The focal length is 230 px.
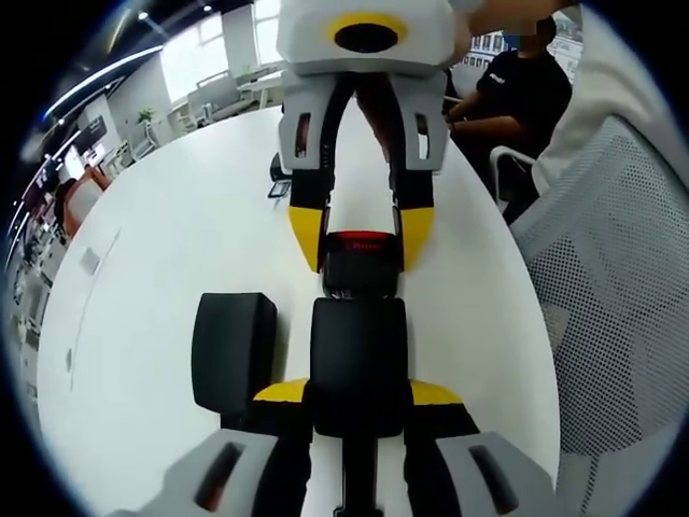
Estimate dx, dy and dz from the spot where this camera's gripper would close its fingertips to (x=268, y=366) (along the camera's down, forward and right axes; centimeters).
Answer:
(-0.5, 0.4, -5.5)

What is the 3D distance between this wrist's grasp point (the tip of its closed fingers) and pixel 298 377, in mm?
39

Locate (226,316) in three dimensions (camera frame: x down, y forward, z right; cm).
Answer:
(2.4, 11.4, -7.4)

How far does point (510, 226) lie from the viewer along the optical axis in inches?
7.55

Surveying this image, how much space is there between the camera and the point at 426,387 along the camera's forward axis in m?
0.090

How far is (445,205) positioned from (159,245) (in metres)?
0.318

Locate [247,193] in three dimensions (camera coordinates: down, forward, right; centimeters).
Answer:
(-9.3, 22.6, -12.3)

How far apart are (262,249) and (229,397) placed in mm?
121

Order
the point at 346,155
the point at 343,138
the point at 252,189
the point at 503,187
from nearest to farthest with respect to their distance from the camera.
the point at 252,189
the point at 346,155
the point at 343,138
the point at 503,187

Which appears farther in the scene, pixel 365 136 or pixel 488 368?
pixel 365 136

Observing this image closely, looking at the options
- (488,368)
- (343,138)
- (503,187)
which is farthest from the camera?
(503,187)

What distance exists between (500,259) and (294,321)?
0.569 feet

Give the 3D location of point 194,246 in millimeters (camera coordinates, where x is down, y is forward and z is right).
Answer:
(-29, 185, -161)

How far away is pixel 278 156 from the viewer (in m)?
0.226

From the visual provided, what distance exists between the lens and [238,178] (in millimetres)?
248

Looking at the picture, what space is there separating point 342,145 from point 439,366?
29.0 centimetres

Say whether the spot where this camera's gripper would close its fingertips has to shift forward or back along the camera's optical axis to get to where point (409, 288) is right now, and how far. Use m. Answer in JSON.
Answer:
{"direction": "forward", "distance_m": 0.041}

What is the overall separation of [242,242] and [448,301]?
17.5 centimetres

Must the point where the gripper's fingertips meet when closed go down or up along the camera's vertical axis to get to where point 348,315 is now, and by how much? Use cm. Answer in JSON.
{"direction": "up", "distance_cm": 3.9}

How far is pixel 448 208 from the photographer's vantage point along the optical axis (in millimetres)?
204

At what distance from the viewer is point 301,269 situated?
16.7 cm

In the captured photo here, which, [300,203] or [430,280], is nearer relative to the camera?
[300,203]

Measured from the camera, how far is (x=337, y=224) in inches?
7.54

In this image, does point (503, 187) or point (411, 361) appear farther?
point (503, 187)

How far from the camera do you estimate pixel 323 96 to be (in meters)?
0.101

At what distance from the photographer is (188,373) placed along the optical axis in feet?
0.395

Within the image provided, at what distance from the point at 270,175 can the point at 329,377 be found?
218 mm
